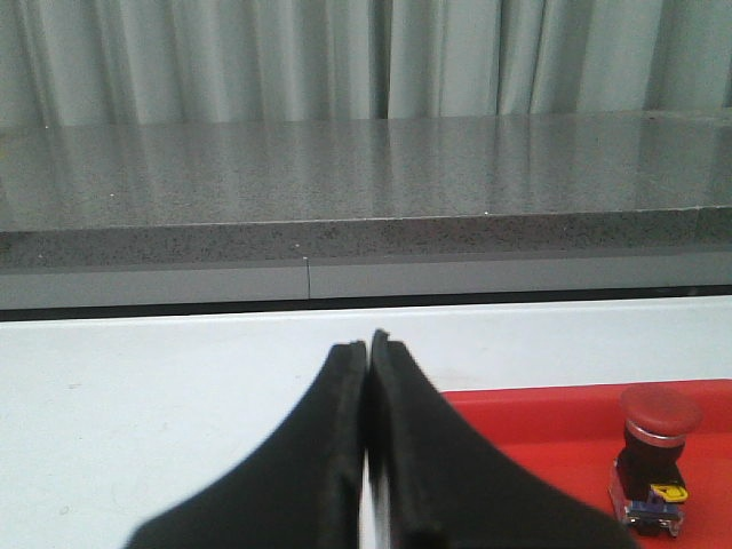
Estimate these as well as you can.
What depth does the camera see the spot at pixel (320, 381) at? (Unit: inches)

It's roughly 4.0 in from the lens.

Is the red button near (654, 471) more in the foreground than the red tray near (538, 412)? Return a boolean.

true

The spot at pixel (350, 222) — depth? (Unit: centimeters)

It's about 54.4 cm away.

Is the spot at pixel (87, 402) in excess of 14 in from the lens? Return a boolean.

true

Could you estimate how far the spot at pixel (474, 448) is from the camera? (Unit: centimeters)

Around 7.7 cm.

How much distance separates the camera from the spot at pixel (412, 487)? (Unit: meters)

About 0.068 m.

